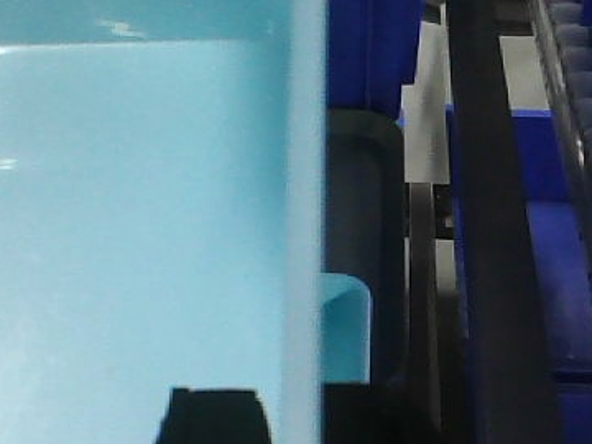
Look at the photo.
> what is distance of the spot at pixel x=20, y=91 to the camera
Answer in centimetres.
22.6
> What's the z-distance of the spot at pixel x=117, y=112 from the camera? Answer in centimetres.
22.5
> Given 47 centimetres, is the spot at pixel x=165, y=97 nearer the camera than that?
yes
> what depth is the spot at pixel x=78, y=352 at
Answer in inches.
8.1
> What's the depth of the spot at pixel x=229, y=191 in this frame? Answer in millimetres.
223
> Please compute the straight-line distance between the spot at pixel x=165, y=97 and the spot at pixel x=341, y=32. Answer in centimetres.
33.1
